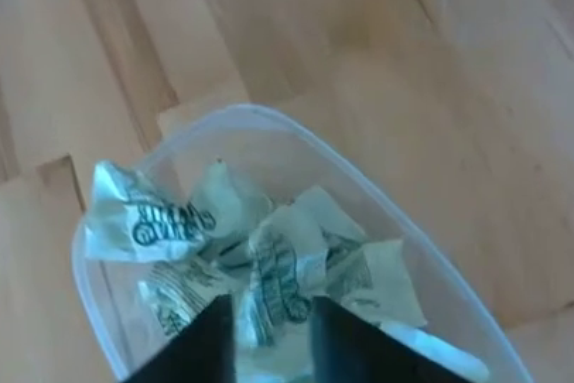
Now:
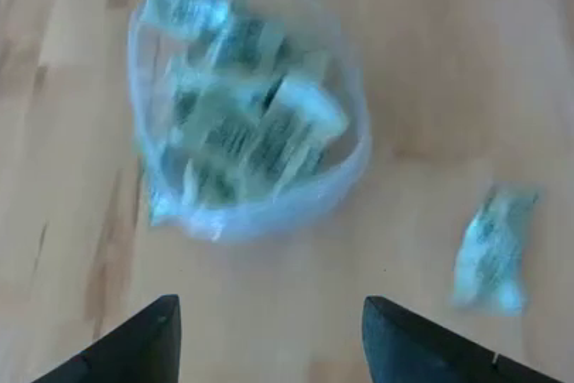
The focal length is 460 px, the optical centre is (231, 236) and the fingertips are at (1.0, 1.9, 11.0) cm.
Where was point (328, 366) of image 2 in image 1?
out of view
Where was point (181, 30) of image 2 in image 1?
[155, 249]
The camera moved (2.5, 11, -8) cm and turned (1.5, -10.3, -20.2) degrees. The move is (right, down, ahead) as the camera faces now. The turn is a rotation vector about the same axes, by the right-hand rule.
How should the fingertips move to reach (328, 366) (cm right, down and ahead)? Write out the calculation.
Match in image 1: out of view, so can't triangulate
Estimated depth ~ 19.5 cm
Right of the camera = (x - centre x) * depth / focal length = (328 - 231) * 19.5 / 460 = 4.1 cm
Down from the camera = (y - centre y) * depth / focal length = (366 - 236) * 19.5 / 460 = 5.5 cm
Offset = (right, down, depth) - fingertips = (4.1, 5.5, 19.5) - (1.0, 1.9, 11.0) = (3.1, 3.6, 8.5) cm
Between the fingers? no
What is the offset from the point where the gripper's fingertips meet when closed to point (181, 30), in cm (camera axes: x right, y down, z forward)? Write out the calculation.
Match in image 1: (155, 249)
Lens distortion: small
With the camera's turn undone = (155, 249) rotated by (-1.5, 10.3, 20.2) degrees = (235, 248)
Disparity in y = 248 - 30 = 218 px
Pixels from centre = 248 - 236 = 12 px
Depth = (focal length * move down - pixels from centre * move ahead) / disparity = (460 * 11 - 12 * (-8)) / 218 = (5060 - (-96)) / 218 = 5156 / 218 = 23.7 cm
Right of the camera = (x - centre x) * depth / focal length = (181 - 231) * 23.7 / 460 = -2.6 cm
Down from the camera = (y - centre y) * depth / focal length = (30 - 236) * 23.7 / 460 = -10.6 cm
Offset = (right, down, depth) - fingertips = (-2.6, -10.6, 23.7) - (1.0, 1.9, 11.0) = (-3.6, -12.5, 12.7) cm
Between the fingers? no
